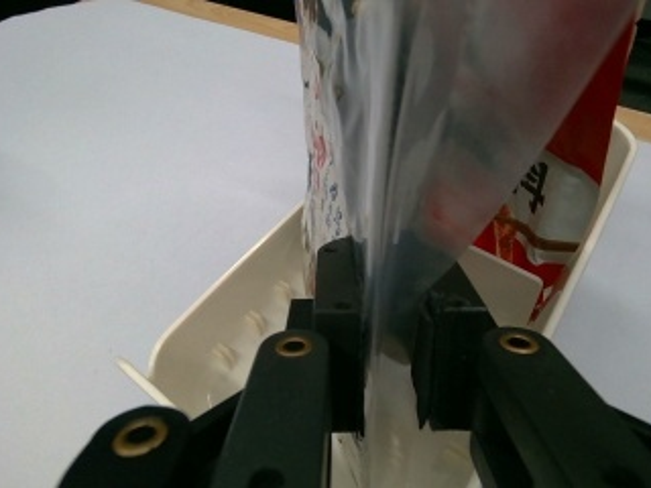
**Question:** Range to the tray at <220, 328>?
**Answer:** 0.230 m.

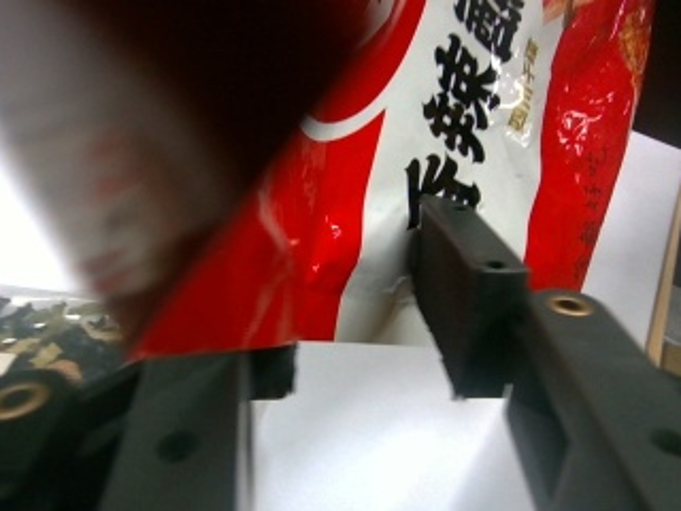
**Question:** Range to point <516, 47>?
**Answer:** 0.125 m.

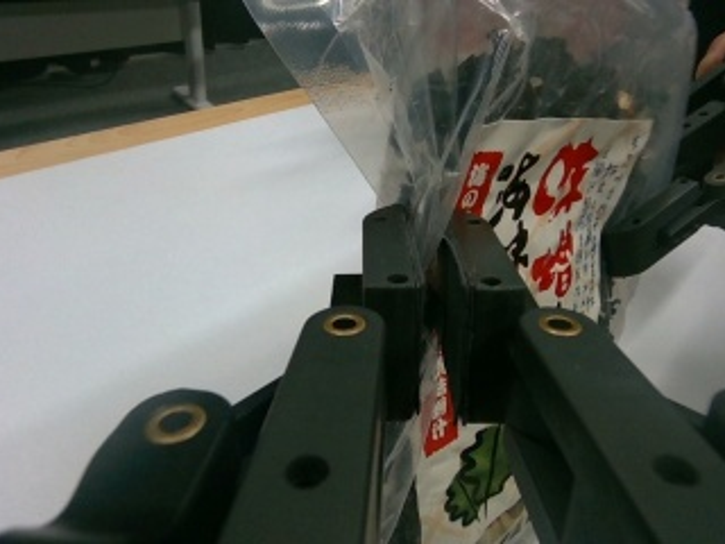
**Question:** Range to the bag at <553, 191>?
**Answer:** 0.144 m.

